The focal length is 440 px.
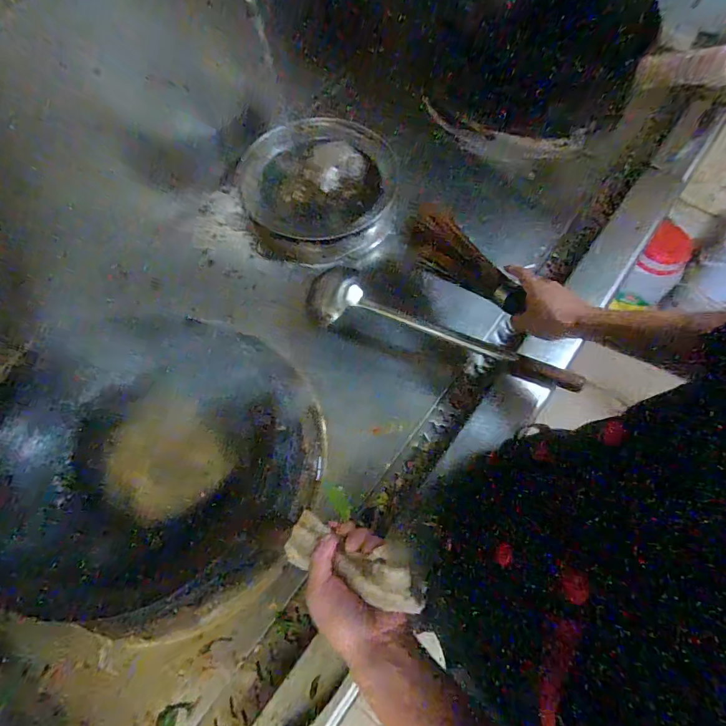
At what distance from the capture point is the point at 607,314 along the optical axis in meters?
0.538

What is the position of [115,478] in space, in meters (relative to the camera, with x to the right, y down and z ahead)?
(-0.352, 0.163, 0.619)

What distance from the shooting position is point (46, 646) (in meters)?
0.563

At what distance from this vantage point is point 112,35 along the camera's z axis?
0.696 meters

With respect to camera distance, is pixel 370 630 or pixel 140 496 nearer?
pixel 370 630

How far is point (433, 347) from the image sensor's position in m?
0.715

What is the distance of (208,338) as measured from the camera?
73.1cm

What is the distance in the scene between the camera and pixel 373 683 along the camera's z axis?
1.126 ft

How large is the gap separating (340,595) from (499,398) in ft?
1.356

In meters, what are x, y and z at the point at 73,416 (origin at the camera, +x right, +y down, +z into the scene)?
(-0.418, 0.078, 0.630)

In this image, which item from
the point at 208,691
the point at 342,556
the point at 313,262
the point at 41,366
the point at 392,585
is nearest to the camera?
the point at 392,585

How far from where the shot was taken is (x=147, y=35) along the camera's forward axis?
0.704 metres

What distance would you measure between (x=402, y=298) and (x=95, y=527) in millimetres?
581

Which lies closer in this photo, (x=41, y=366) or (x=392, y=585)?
(x=392, y=585)

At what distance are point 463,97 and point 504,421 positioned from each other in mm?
665

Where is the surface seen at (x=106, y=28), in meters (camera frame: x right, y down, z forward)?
(-0.404, -0.526, 0.686)

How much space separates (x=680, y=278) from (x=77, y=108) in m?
1.677

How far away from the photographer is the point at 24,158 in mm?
659

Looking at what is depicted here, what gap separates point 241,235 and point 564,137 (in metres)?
0.705

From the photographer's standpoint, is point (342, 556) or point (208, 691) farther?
point (208, 691)

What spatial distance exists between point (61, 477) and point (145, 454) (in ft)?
0.346

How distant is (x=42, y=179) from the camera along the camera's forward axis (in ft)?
2.294

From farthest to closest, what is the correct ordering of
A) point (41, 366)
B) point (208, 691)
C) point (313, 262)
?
point (313, 262), point (41, 366), point (208, 691)
